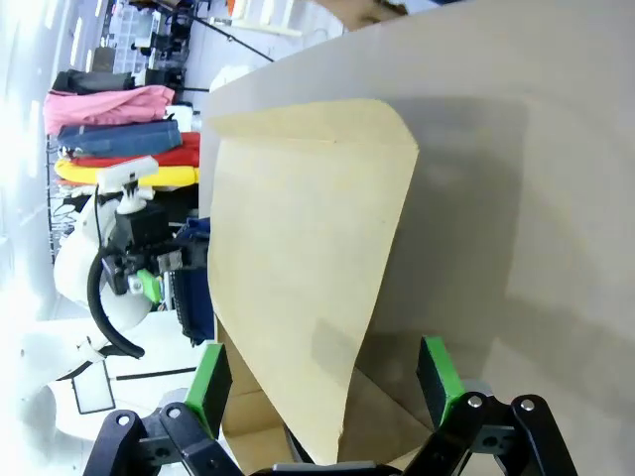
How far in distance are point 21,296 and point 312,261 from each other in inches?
184.98

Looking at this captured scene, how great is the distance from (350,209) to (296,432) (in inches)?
5.58

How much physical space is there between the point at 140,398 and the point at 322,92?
1.024 m

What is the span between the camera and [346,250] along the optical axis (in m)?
0.153

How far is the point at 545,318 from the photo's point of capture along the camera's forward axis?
0.478ft

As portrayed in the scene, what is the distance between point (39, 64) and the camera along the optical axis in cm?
346.8

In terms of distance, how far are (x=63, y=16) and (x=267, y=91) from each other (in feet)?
21.710

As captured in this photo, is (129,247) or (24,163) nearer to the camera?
(129,247)

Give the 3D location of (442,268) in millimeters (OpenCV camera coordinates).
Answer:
(74, 14, 204)

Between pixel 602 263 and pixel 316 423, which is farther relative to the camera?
pixel 316 423

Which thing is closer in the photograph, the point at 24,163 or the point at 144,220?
the point at 144,220

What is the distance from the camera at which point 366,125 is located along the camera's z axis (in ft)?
0.453

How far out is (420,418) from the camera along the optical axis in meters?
0.223

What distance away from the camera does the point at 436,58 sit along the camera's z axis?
19.0cm

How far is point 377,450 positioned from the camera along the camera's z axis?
7.74 inches

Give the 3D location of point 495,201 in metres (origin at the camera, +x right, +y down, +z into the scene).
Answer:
(0.091, -0.022, 0.168)

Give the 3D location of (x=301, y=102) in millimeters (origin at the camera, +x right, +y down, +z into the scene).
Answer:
(-17, -142, 340)

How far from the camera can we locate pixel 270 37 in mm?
2538

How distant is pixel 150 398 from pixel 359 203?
1069 millimetres

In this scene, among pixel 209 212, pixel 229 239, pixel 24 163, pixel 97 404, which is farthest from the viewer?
pixel 24 163

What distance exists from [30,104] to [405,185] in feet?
17.789

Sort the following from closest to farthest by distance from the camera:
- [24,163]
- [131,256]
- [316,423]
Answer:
[316,423] → [131,256] → [24,163]

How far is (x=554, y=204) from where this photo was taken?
5.48 inches
